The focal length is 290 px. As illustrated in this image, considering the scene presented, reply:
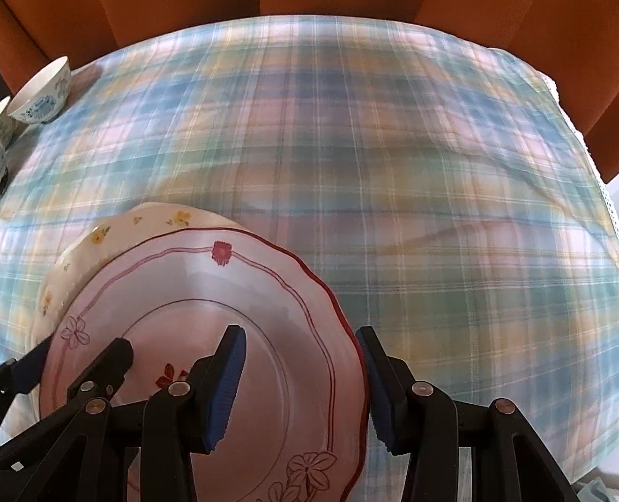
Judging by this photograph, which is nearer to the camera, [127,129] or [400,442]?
[400,442]

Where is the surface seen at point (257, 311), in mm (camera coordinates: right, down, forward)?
(-24, 27, 128)

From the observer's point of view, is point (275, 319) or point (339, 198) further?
point (339, 198)

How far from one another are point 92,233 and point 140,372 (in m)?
0.10

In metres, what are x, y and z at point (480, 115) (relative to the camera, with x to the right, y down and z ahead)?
(0.193, -0.153, 0.259)

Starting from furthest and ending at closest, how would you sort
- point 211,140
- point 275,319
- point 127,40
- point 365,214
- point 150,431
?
point 127,40, point 211,140, point 365,214, point 275,319, point 150,431

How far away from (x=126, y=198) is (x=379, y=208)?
0.21 metres

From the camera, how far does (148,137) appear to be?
0.24 metres

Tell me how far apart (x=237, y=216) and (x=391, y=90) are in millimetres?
210

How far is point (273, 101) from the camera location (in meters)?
0.25

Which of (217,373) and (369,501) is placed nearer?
(217,373)

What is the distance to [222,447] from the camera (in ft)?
0.33

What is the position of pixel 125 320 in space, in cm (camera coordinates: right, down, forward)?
(-10.0, 3.8, 13.2)

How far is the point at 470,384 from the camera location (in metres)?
0.16

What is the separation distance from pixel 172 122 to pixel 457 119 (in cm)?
28.9

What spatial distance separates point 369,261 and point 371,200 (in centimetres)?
4.7

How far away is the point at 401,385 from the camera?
75 millimetres

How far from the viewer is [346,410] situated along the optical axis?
0.08 m

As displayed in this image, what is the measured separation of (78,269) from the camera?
0.13 m

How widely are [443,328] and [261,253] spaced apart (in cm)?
13.0

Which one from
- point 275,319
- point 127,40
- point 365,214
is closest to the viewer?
point 275,319

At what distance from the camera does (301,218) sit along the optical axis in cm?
20.2

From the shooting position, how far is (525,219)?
0.20 meters
